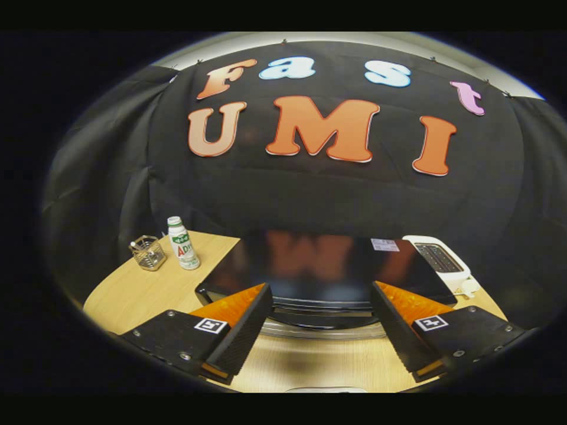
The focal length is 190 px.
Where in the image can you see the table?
[133,295]

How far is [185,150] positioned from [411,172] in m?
1.063

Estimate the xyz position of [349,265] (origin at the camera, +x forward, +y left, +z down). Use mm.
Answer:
(268, -97, 92)

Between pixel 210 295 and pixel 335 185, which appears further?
pixel 335 185

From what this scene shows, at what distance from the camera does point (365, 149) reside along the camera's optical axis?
25.29 inches

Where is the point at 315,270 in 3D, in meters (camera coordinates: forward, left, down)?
(0.257, -0.042, 0.093)

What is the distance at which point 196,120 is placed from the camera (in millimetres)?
797

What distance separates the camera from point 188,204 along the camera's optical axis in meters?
0.980

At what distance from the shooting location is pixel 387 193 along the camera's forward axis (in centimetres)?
67.4

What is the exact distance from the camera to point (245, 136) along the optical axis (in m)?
0.760

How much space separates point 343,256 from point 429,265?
0.155 meters

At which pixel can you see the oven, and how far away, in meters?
(322, 271), 0.252 meters

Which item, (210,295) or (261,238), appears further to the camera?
(261,238)

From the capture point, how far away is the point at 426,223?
25.86 inches

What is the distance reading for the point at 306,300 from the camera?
0.640 ft

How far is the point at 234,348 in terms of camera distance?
0.069 metres

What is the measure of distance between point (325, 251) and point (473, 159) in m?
0.824

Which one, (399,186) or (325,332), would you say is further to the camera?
(399,186)

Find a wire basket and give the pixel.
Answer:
(148, 252)

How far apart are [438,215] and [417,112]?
0.514 m

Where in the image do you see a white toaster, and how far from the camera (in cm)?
[440, 260], 31.8 cm

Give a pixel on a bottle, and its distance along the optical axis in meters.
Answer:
(182, 242), 0.462 meters
